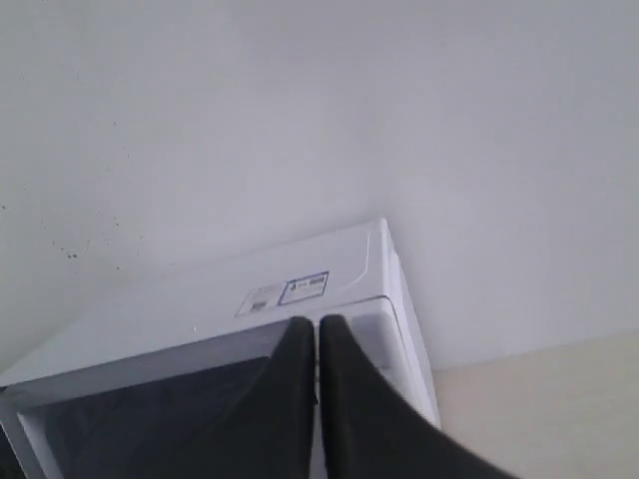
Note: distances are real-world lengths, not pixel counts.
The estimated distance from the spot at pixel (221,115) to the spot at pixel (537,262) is 0.489 metres.
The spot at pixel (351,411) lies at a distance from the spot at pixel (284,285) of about 0.459 metres.
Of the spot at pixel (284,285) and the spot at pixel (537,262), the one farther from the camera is the spot at pixel (537,262).
